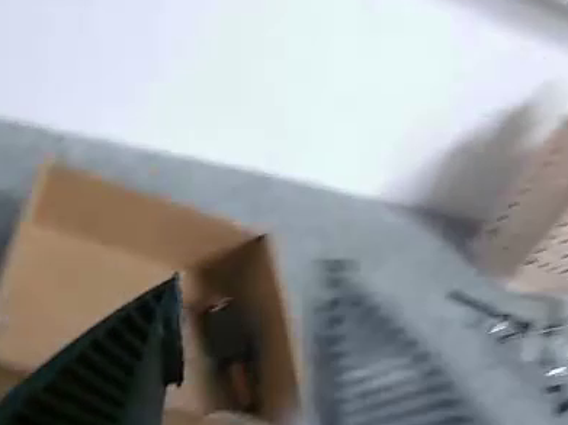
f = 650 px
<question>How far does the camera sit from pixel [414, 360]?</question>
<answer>10.2 cm</answer>
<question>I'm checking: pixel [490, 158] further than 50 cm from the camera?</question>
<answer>Yes</answer>
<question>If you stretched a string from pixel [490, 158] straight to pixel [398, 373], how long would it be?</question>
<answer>65.6 cm</answer>
